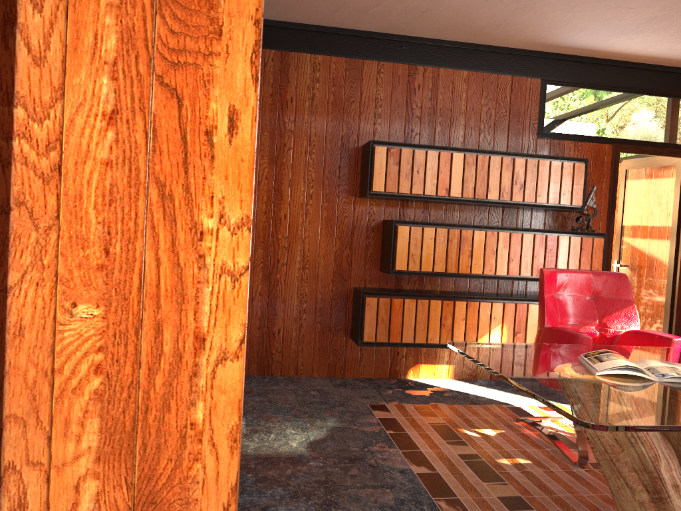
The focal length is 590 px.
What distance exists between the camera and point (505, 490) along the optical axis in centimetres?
261

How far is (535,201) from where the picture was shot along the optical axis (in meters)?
4.32

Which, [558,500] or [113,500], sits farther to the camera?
[558,500]

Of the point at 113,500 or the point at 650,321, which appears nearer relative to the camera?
the point at 113,500

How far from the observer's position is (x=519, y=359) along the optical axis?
2.36m

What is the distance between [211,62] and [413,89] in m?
3.77

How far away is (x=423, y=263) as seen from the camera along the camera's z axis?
13.7 ft

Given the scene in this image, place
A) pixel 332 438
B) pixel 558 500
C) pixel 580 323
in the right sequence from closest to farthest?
pixel 558 500 < pixel 332 438 < pixel 580 323

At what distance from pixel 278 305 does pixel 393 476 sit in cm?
190

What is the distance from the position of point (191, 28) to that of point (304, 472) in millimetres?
2250

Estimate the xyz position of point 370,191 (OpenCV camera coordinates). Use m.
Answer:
(0.21, -0.45, 4.12)

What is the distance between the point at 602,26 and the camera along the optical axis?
397 centimetres

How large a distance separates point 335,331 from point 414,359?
66 centimetres

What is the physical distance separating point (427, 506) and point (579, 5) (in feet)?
10.0

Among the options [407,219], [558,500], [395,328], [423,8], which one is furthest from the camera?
[407,219]

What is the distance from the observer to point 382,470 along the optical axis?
9.04ft

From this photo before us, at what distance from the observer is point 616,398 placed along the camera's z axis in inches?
72.4

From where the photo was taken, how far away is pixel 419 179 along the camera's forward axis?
4.14 m

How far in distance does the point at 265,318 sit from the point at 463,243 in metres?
1.54

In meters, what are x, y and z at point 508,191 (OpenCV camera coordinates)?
(1.21, -0.46, 4.26)

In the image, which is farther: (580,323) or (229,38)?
(580,323)

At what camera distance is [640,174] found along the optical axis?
531 cm

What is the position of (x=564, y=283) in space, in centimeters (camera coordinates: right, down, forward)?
(135, 17, 356)
